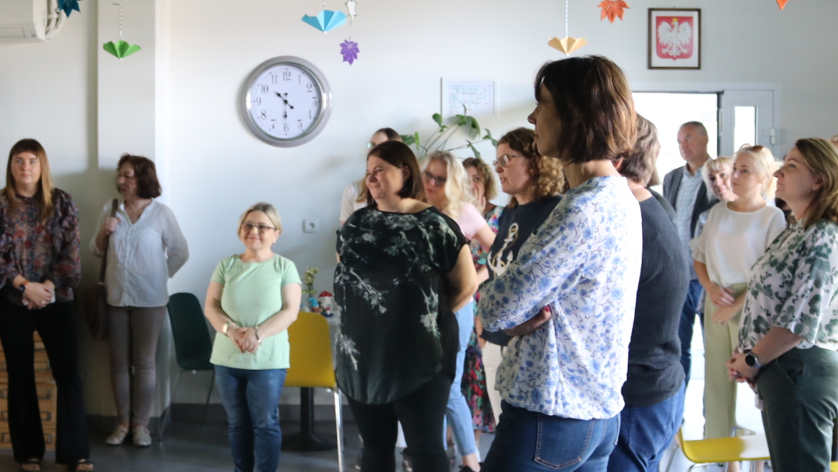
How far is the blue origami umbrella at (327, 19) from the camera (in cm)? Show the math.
Edge pixels: (308, 25), (345, 13)
Real span ≈ 22.7 cm
Span in pixels = √((345 − 308)² + (25 − 13)²) = 39 px
Focal length ≈ 1030 px
Distance = focal length × real span / span in pixels = 1030 × 22.7 / 39 = 599.5 cm
